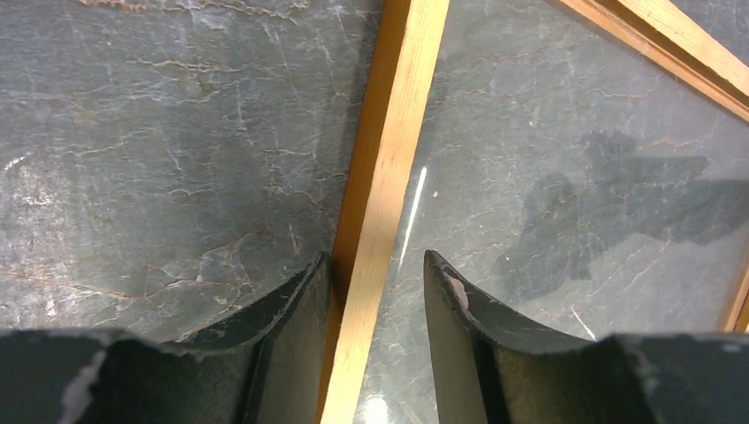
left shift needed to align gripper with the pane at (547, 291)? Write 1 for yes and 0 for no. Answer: 0
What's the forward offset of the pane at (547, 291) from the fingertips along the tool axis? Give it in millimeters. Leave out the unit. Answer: 27
